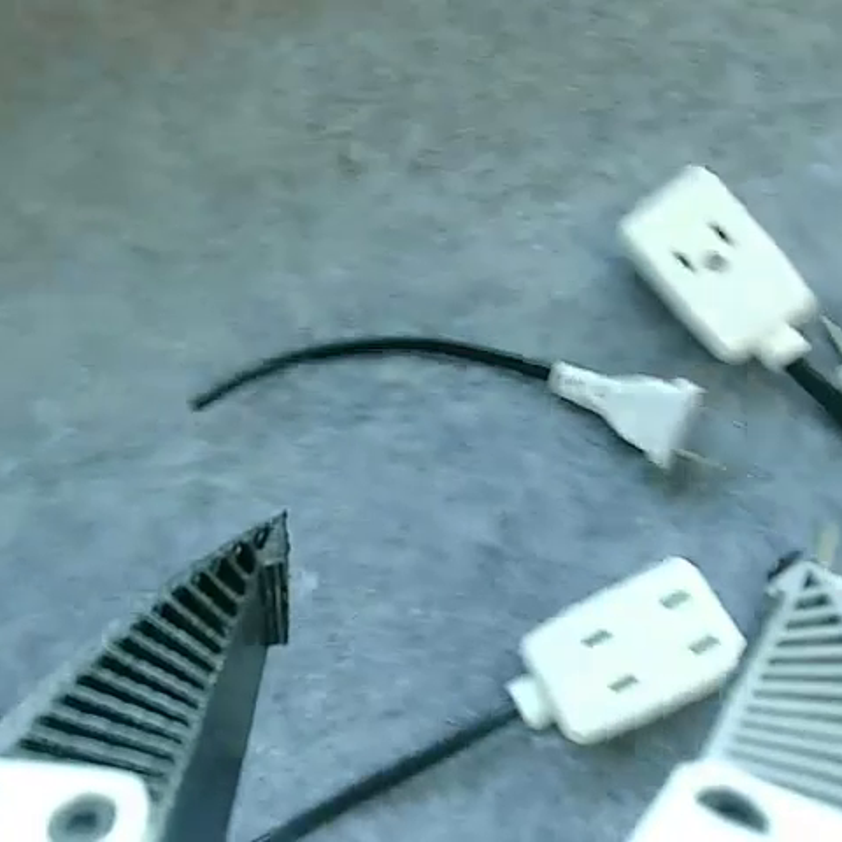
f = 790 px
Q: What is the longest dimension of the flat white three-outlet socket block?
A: Approx. 5.6 centimetres
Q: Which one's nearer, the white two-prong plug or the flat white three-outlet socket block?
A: The flat white three-outlet socket block
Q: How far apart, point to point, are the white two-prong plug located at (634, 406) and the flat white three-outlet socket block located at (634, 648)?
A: Approx. 7.2 centimetres
